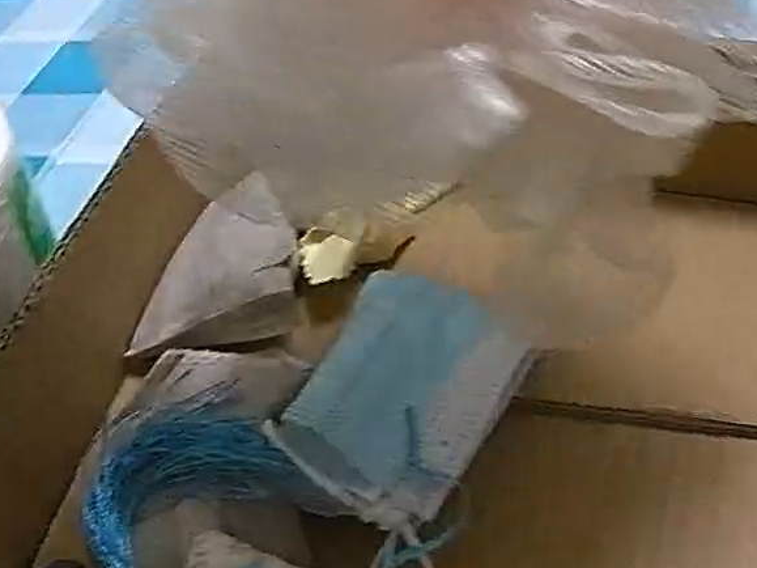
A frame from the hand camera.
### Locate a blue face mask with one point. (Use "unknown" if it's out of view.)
column 407, row 376

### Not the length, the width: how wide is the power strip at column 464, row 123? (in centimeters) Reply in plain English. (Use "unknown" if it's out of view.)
unknown

